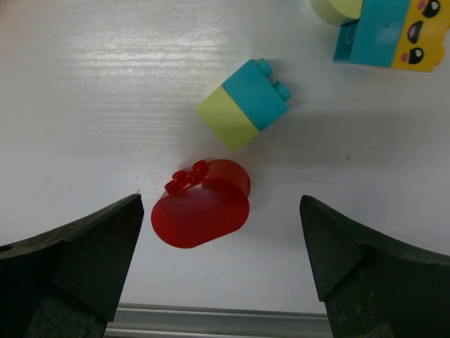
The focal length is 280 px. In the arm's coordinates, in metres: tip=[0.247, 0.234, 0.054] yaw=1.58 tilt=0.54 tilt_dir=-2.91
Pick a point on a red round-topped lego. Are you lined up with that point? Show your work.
Red round-topped lego: at (204, 205)
Where the gripper would land: (223, 194)
Gap right in the picture: about -0.012 m
Gap up in the picture: about -0.008 m
Picture right, in the arm's axes = (cos(yaw), sin(yaw)) = (cos(1.58), sin(1.58)) = (-0.009, 1.000)
Picture up, in the arm's axes = (-sin(yaw), cos(yaw)) = (-1.000, -0.009)
Move = gap right * picture right + gap up * picture up = -0.012 * (-0.009, 1.000) + (-0.008) * (-1.000, -0.009) = (0.008, -0.012) m
Target = tip + move = (0.247, 0.234) + (0.008, -0.012) = (0.255, 0.222) m
Distance to move = sqrt(0.008^2 + (-0.012)^2) = 0.014 m
Lined up (within 0.02 m)? 0.014 < 0.02, so yes
